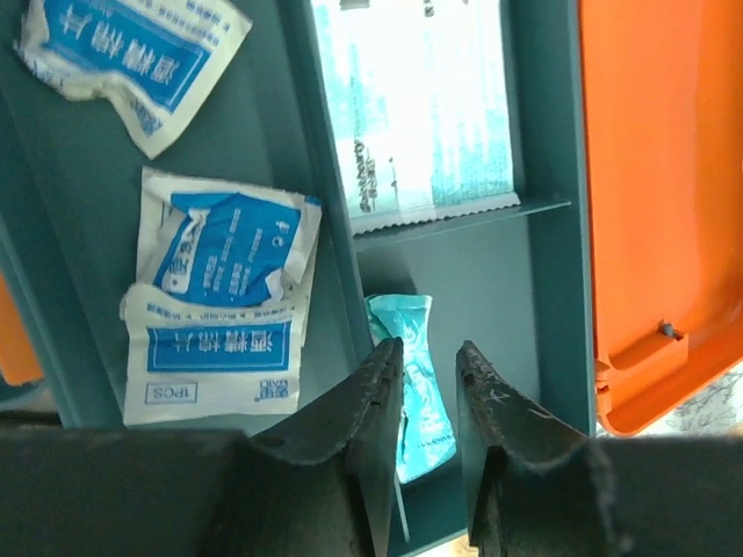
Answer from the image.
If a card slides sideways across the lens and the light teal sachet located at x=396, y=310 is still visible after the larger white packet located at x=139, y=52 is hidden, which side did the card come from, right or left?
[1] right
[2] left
2
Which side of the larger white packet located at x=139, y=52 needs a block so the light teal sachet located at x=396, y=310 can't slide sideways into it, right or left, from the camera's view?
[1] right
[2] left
1
